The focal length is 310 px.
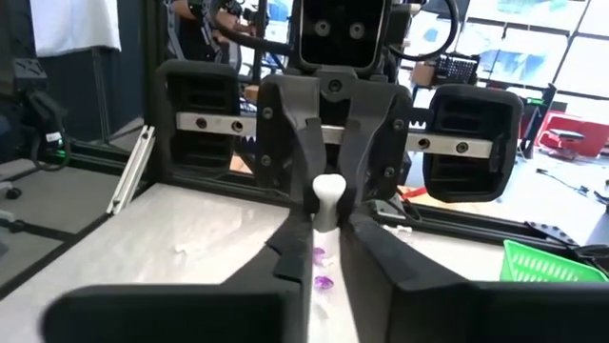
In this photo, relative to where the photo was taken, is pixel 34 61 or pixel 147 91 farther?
pixel 34 61

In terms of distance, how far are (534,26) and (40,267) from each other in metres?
4.674

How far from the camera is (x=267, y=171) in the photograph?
159 millimetres

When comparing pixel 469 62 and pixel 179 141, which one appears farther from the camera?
pixel 469 62

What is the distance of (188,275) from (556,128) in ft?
14.960

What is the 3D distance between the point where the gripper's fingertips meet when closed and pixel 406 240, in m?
0.432

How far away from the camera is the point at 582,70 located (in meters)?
3.530

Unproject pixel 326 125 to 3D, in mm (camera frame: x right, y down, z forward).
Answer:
(13, -23, 165)

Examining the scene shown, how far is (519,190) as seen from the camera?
3012 millimetres

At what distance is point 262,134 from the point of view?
154 millimetres

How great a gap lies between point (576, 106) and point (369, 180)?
4.778 metres

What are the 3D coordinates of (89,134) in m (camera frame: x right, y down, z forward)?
(-1.760, -0.283, 2.542)

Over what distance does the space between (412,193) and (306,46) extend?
0.424 meters

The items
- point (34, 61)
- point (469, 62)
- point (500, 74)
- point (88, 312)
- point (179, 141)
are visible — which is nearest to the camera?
point (88, 312)

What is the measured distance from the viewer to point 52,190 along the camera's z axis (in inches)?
19.53

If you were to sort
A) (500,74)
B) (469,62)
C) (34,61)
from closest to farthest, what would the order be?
(34,61) < (469,62) < (500,74)

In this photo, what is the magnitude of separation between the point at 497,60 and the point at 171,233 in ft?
14.088

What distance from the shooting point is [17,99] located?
529 mm

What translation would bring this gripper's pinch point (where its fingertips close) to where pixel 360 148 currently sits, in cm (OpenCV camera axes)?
(1.2, -2.7, 1.1)

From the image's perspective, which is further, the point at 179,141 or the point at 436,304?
the point at 179,141

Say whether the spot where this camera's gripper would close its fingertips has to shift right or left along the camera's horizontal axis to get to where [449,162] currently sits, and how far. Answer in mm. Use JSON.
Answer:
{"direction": "right", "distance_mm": 73}

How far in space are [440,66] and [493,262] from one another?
11.024ft

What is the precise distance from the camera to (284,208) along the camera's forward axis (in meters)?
0.540

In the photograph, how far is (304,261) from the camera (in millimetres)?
68

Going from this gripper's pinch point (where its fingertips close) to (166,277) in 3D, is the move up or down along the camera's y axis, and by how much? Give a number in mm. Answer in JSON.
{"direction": "down", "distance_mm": 107}

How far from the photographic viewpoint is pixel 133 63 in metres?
2.808

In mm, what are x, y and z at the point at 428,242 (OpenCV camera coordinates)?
(205, 119, 503)
